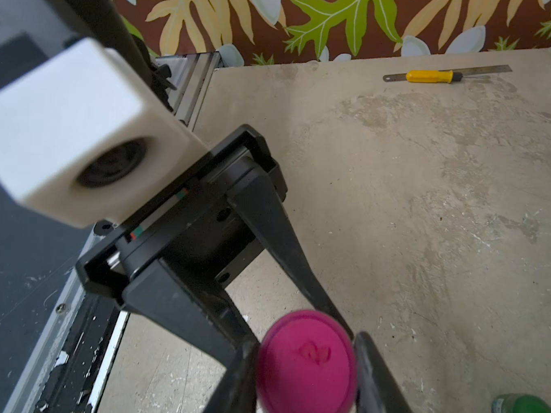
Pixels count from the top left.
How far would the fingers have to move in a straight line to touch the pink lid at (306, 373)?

approximately 0.4in

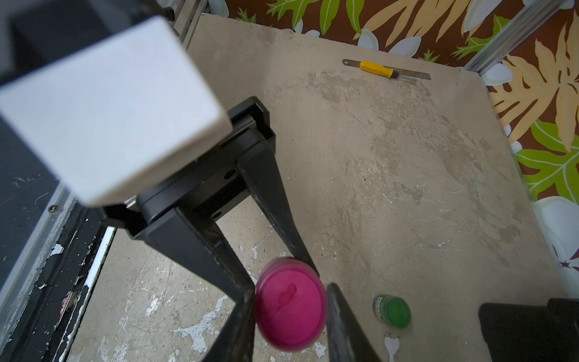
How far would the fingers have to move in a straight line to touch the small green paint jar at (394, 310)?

approximately 9.0in

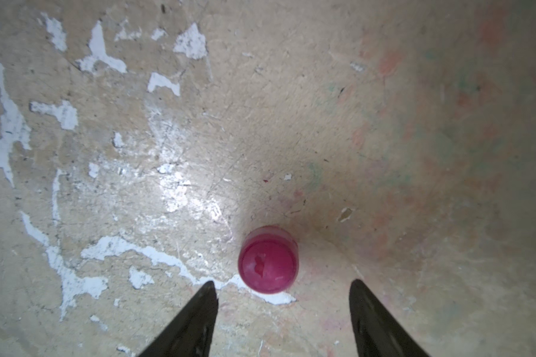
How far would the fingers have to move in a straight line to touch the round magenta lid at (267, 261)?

approximately 0.6in

